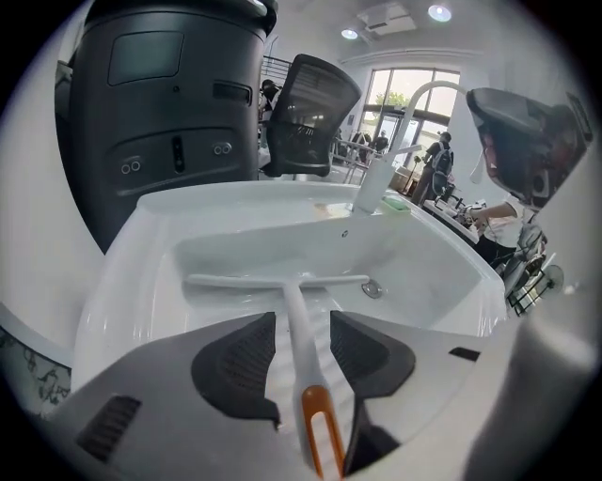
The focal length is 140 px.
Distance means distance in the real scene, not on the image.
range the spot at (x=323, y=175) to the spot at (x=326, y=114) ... 38.6 centimetres
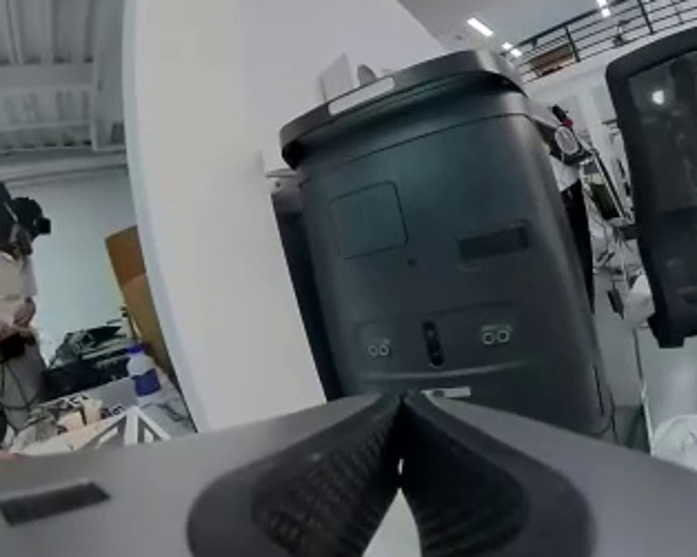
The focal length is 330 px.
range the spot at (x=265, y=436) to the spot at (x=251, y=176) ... 64.5 centimetres
